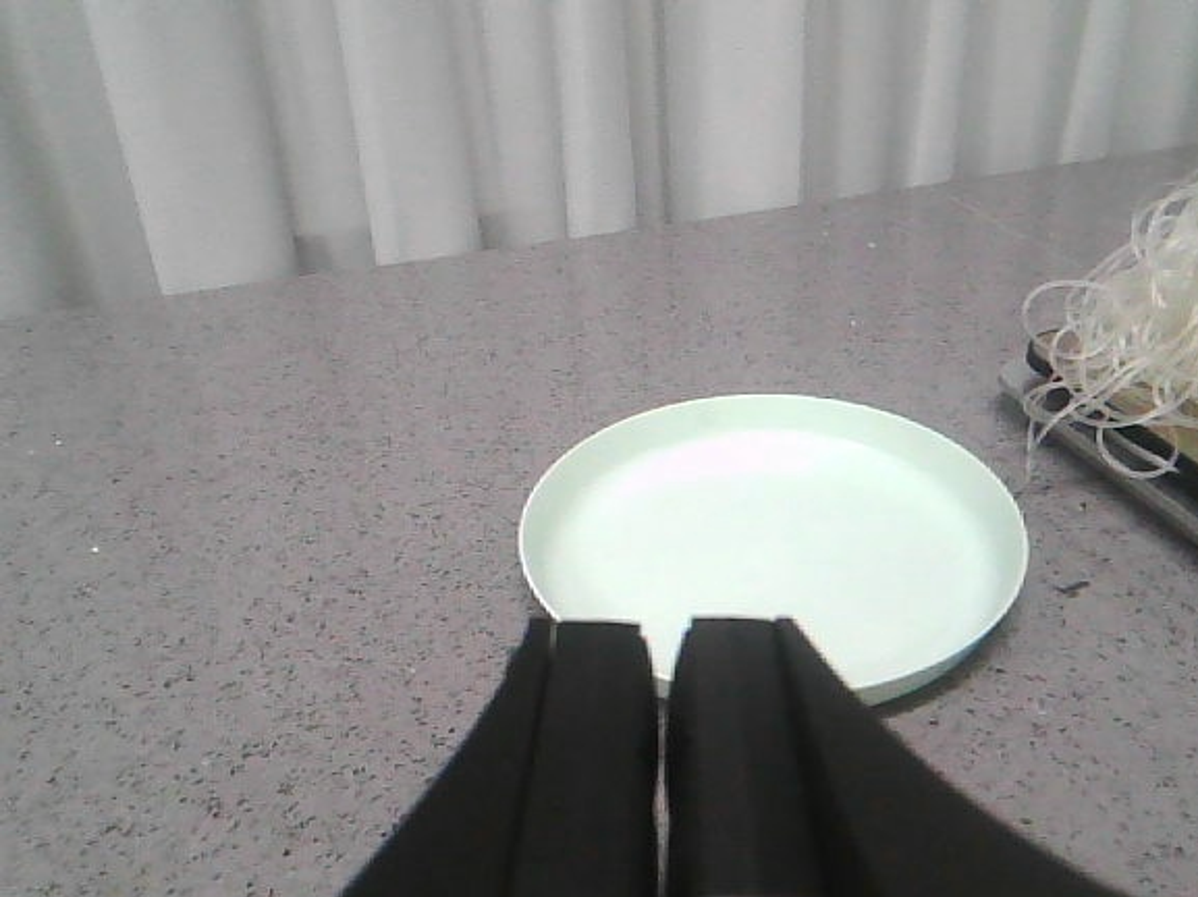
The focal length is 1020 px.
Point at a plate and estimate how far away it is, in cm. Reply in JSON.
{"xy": [827, 513], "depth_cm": 40.3}
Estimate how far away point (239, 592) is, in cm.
38.3
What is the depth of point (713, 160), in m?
0.714
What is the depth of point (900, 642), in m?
0.340
